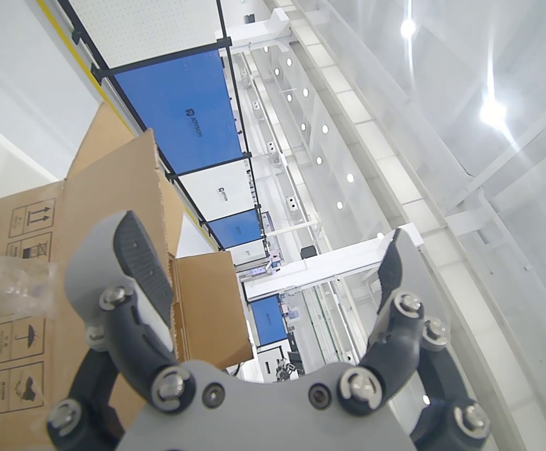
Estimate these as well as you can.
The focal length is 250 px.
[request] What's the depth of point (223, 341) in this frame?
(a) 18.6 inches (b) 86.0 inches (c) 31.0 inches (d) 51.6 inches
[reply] (a) 18.6 inches
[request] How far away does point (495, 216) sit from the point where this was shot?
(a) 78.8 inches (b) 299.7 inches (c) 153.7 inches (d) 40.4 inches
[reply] (c) 153.7 inches
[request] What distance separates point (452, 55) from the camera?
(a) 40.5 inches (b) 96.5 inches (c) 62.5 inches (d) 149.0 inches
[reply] (d) 149.0 inches
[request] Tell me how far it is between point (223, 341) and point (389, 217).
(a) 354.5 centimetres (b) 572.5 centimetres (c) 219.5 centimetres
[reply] (b) 572.5 centimetres
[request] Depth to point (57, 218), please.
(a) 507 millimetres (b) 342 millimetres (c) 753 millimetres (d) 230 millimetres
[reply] (d) 230 millimetres
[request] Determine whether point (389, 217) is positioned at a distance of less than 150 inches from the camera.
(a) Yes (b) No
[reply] (b) No
